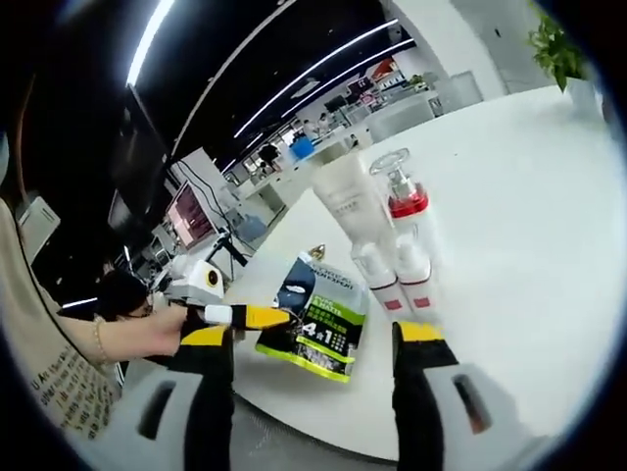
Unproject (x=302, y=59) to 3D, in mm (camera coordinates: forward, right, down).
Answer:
(2929, -183, -3409)

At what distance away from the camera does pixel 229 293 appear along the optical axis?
1.940ft

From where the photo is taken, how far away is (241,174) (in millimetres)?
5212

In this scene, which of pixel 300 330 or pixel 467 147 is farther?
pixel 467 147

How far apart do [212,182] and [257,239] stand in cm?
171.8

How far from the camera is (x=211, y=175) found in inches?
155.81

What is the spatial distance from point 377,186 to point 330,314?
0.146 meters

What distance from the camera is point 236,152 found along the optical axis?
502.6 centimetres

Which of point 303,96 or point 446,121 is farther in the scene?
point 303,96

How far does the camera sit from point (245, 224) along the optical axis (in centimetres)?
350.3

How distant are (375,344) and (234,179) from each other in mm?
5709

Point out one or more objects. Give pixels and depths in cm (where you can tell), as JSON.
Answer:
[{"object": "tall white tube", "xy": [345, 202], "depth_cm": 19.1}, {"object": "pump bottle", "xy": [406, 210], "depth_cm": 16.4}, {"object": "white table", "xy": [529, 216]}]

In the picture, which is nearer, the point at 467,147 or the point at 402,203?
the point at 402,203

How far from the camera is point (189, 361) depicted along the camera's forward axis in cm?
6.4

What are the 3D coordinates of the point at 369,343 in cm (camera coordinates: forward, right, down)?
(21.4, 6.9, 12.9)

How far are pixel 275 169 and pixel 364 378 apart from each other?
3276 mm

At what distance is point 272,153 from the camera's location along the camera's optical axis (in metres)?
3.498

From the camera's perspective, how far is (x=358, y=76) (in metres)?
4.185
